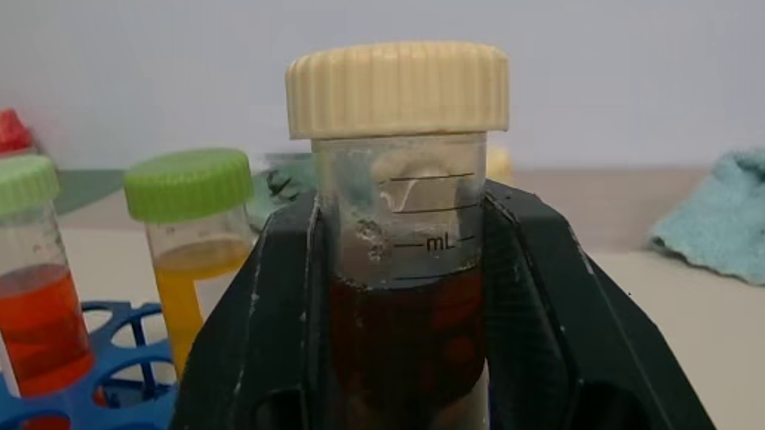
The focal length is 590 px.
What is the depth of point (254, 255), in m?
0.08
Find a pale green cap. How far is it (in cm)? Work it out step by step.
Location: (174, 187)
Endpoints: (127, 195), (250, 175)
Size in pixels = sqrt((250 - 127)**2 + (195 - 175)**2) = 125 px
Physical size ~ 3.4 cm
Depth = focal length * physical size / size in pixels = 590 * 3.4 / 125 = 16.0 cm
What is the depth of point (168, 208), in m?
0.16
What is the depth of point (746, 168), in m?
0.38
